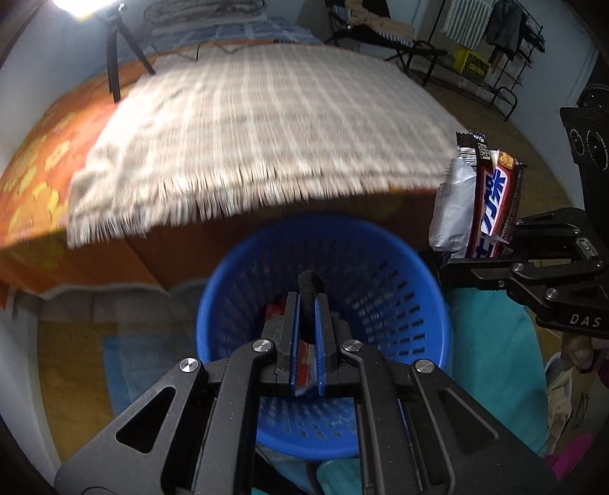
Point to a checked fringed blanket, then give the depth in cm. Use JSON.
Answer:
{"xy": [265, 121], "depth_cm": 24.4}

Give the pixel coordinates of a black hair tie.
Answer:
(311,279)

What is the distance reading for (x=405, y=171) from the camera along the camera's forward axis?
0.242 m

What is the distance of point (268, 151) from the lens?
0.720 ft

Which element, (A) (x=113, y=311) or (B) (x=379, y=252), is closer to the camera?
(B) (x=379, y=252)

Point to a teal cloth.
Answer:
(495, 343)

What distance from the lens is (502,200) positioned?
0.279 feet

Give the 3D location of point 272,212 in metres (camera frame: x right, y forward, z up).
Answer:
(-0.031, 0.219, 0.027)

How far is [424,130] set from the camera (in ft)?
0.998

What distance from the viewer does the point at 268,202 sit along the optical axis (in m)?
0.192

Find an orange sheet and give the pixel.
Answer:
[42,170]

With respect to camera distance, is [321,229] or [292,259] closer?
[321,229]

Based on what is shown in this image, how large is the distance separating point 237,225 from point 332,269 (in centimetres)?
16.9

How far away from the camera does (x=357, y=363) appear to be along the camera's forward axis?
7.0 centimetres

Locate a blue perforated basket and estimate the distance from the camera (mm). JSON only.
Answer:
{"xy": [380, 289], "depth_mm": 309}

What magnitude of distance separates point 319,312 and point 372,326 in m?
0.296

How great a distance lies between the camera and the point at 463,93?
65.66 inches

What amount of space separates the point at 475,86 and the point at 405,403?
3.233m

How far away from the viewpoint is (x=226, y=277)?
210 millimetres

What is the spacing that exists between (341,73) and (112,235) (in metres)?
0.465

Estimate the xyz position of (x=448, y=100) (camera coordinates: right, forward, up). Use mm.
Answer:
(1123, 1348, 1099)

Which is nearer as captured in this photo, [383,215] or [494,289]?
[494,289]

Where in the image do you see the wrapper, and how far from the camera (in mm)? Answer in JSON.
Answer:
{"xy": [491, 206], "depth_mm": 92}
